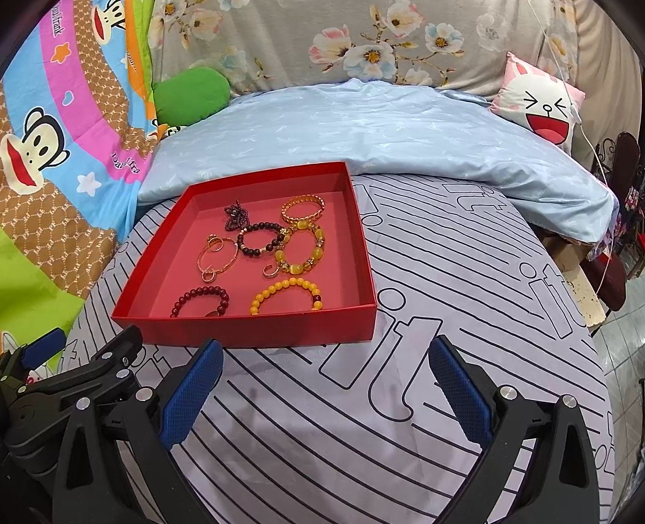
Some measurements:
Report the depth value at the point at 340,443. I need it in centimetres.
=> 14.2 centimetres
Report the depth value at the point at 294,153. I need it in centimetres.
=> 39.6 centimetres
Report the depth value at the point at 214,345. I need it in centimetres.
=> 9.2 centimetres
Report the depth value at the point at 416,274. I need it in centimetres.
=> 23.8 centimetres
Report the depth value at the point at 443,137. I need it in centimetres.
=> 43.7 centimetres
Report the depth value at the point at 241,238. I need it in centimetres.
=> 29.7 centimetres
